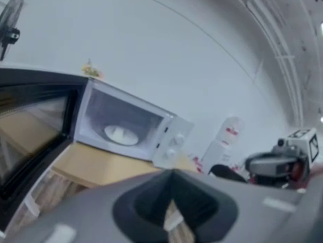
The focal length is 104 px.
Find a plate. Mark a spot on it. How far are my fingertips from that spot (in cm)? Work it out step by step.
Where the fingertips would meet: pixel (177, 165), depth ≈ 11.0 cm
Plate: pixel (121, 135), depth ≈ 41.0 cm
Forward = object depth - fingertip depth = 41.0 - 11.0 = 30.0 cm
Right of the fingertips ≈ -21.4 cm
Down from the fingertips ≈ 2.2 cm
Total distance = √(forward² + right² + down²) = √(30.0² + (-21.4)² + 2.2²) = 36.9 cm
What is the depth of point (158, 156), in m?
0.41
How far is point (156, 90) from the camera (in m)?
1.18
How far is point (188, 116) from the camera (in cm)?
137.2
